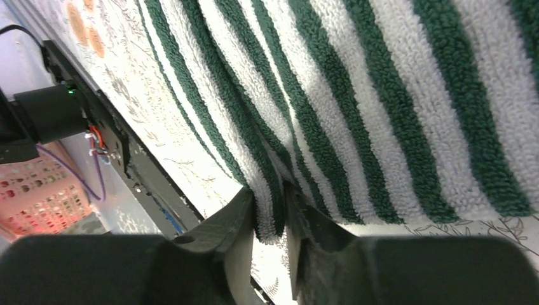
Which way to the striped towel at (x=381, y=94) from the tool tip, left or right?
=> For the striped towel at (x=381, y=94), it's right.
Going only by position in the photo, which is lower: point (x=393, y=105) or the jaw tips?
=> The jaw tips are lower in the photo.
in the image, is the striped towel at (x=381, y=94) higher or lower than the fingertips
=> The striped towel at (x=381, y=94) is higher in the image.
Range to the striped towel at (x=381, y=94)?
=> Somewhere near 8.6cm.
